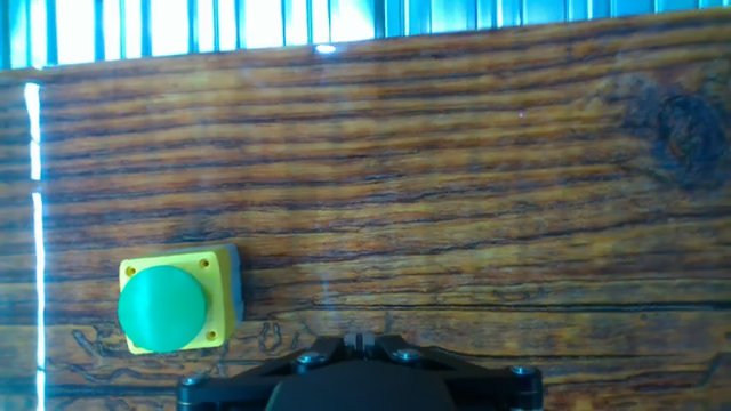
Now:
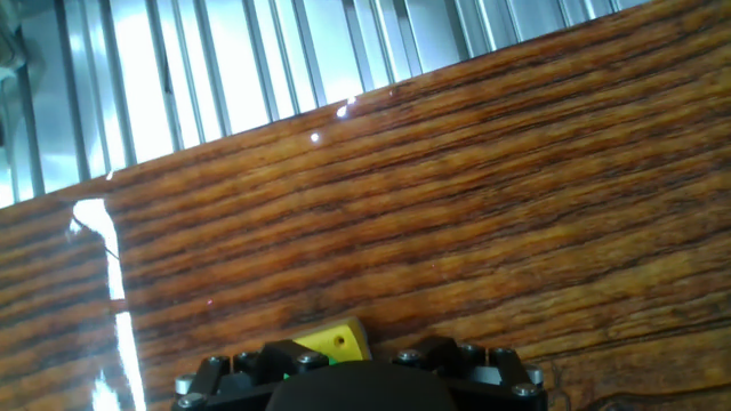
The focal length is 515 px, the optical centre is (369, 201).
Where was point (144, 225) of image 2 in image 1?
[57, 124]
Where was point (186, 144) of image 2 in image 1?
[107, 52]
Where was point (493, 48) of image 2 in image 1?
[406, 33]
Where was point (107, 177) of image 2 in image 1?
[29, 71]
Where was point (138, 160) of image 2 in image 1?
[59, 58]
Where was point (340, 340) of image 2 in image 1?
[205, 263]
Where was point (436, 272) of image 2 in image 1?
[311, 221]
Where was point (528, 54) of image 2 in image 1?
[434, 45]
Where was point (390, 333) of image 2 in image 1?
[259, 264]
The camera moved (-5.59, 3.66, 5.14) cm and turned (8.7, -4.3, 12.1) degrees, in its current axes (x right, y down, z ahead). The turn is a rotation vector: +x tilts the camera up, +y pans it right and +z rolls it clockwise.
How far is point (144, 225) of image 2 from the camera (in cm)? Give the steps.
Same point in image 1: (57, 124)
Lens distortion: small
Corrected for the turn = (57, 124) rotated by (-8.7, 4.3, -12.1) degrees = (107, 264)
Parallax in y = 264 - 225 = 39 px
Pixels from centre = 264 - 201 = 63 px
Depth = (focal length · move down - pixels from centre · move ahead) / parallax = (515 · 3.66 - 63 · 5.14) / 39 = (1884.9 - 323.82) / 39 = 1561.08 / 39 = 40.0 cm
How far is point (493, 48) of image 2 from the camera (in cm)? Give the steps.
Same point in image 1: (406, 33)
Lens distortion: small
Corrected for the turn = (406, 33) rotated by (-8.7, 4.3, -12.1) degrees = (416, 107)
Parallax in x = 416 - 493 = -77 px
Pixels from centre = 416 - 369 = 47 px
Depth = (focal length · move right - pixels from centre · move ahead) / parallax = (515 · (-5.59) - 47 · 5.14) / (-77) = (-2878.85 - 241.58) / (-77) = -3120.43 / (-77) = 40.5 cm
